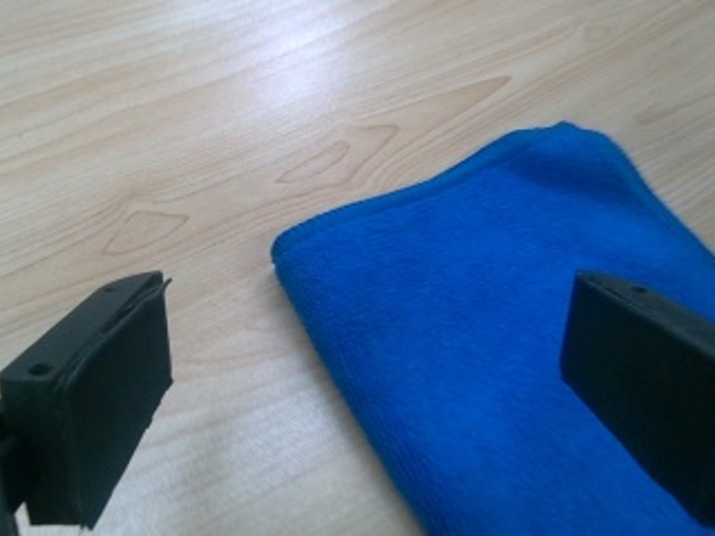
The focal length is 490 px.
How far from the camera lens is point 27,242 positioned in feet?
0.52

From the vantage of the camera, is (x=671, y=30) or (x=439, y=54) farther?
(x=671, y=30)

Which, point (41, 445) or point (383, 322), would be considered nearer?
point (41, 445)

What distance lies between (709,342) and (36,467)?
9.4 cm

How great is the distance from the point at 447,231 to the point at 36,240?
5.71 inches

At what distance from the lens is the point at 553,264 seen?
0.18 meters

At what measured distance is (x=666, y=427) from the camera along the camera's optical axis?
0.08 meters

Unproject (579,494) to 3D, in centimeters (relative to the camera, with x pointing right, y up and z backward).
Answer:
(5.9, -6.0, -13.4)

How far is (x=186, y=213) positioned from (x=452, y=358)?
106 millimetres

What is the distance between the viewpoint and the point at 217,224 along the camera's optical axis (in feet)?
0.57

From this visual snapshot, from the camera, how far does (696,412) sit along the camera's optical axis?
7.2cm

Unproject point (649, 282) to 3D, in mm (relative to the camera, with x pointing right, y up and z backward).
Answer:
(101, -5, -178)

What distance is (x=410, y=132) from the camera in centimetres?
21.4

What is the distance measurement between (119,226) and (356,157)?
96 millimetres

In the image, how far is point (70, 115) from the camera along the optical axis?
7.45 inches

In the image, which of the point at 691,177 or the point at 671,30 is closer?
the point at 691,177

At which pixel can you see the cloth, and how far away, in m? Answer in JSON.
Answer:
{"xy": [512, 324], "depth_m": 0.164}

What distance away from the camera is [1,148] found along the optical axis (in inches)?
6.91
